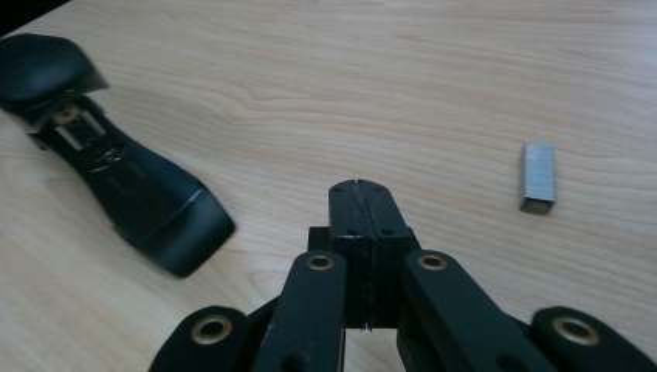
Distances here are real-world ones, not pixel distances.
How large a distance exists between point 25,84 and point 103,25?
32.6 centimetres

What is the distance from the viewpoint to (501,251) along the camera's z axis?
0.483 feet

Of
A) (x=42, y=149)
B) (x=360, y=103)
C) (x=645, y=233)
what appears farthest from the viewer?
(x=42, y=149)

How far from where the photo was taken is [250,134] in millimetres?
229

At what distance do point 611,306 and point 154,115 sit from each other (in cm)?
29.8

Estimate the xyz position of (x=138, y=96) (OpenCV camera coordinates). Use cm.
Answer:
(-16.2, -7.6, 28.7)

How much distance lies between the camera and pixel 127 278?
0.563ft

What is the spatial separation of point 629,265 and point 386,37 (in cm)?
22.3

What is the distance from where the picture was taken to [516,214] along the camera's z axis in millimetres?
157

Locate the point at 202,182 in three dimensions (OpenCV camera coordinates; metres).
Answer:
(-0.070, -0.002, 0.188)

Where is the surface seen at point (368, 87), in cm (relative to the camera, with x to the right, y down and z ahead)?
(2.8, -7.0, 23.9)

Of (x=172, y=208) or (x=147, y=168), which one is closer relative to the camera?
(x=172, y=208)

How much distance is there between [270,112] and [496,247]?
0.551 feet

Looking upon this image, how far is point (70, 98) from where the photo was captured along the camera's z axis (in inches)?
6.63

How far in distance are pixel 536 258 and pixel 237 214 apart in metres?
0.146

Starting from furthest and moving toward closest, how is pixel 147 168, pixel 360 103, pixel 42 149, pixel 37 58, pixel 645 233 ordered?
pixel 42 149, pixel 360 103, pixel 147 168, pixel 37 58, pixel 645 233

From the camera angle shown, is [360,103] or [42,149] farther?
[42,149]

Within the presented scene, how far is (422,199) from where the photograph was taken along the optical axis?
172 mm

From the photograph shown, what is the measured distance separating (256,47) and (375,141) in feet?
0.562

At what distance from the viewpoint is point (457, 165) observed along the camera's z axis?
182mm

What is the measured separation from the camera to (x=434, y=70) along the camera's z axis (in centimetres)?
23.8

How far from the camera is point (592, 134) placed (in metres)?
0.179

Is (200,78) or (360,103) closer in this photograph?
(360,103)
